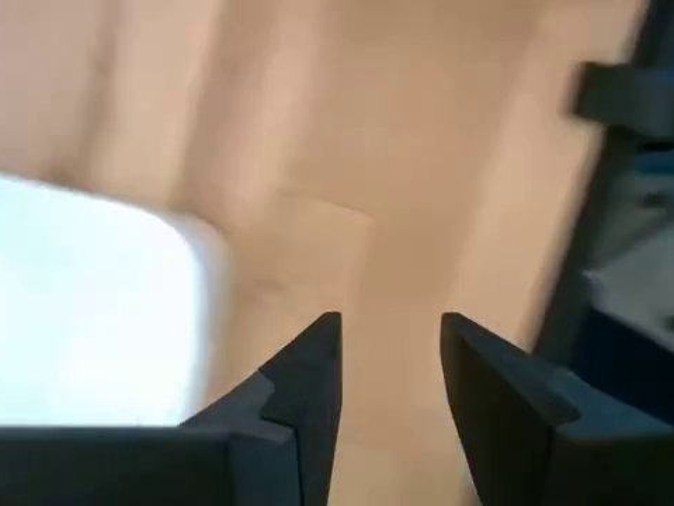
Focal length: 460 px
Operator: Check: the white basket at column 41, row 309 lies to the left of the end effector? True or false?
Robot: true
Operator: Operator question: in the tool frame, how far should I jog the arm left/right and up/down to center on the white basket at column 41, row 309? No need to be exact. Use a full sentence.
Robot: The alignment correction needed for the white basket at column 41, row 309 in gripper coordinates is 0.16 m to the left and 0.04 m down.
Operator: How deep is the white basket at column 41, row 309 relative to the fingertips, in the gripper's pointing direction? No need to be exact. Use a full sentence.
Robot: The fingertips would draw level with the white basket at column 41, row 309 after a forward move of 0.10 m.
